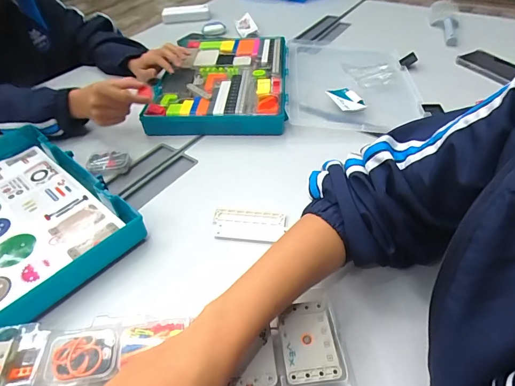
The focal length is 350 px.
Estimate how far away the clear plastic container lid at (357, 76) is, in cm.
72.8
